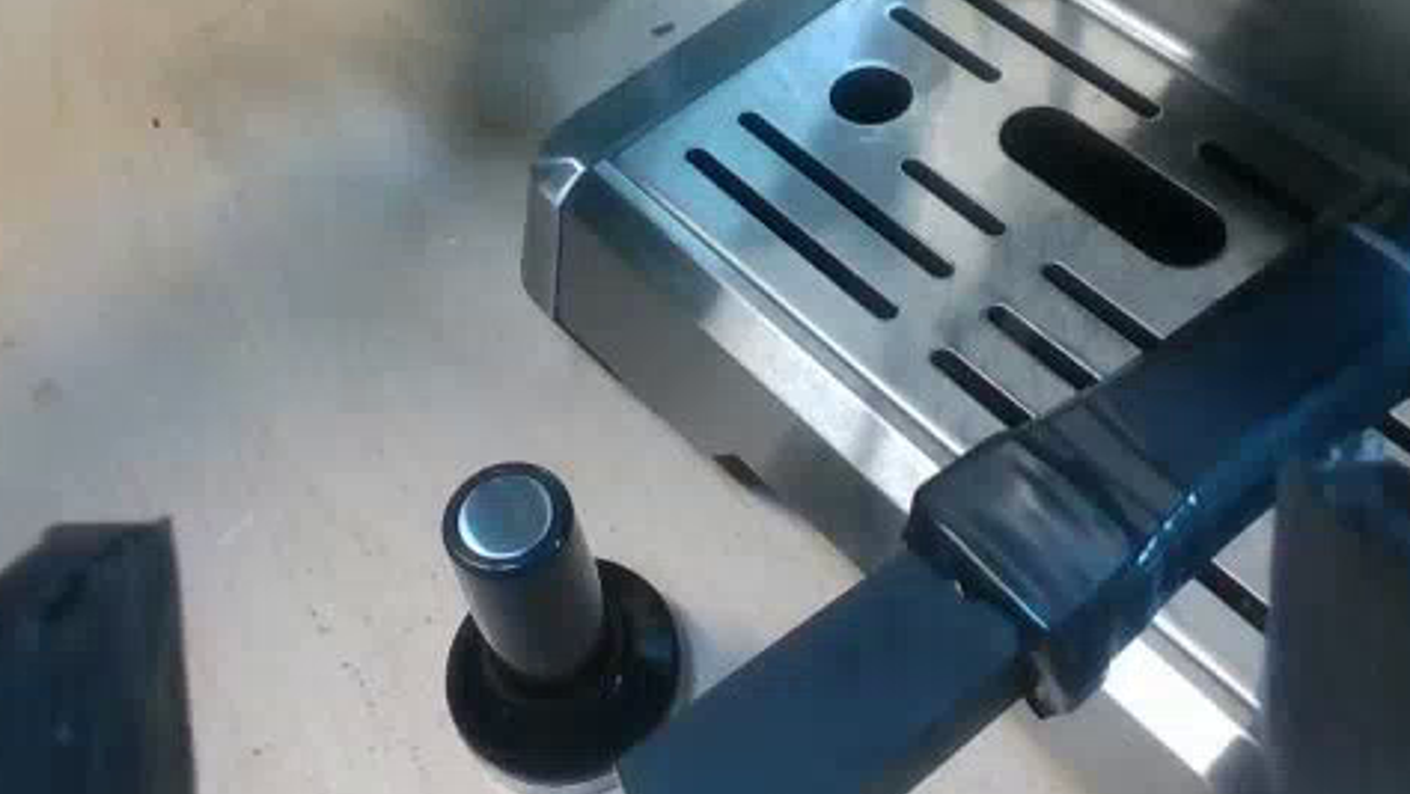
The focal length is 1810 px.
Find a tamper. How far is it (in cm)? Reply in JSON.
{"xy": [528, 605], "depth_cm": 34.0}
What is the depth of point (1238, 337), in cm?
23.1
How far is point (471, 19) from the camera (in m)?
0.53
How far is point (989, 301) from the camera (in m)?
0.37
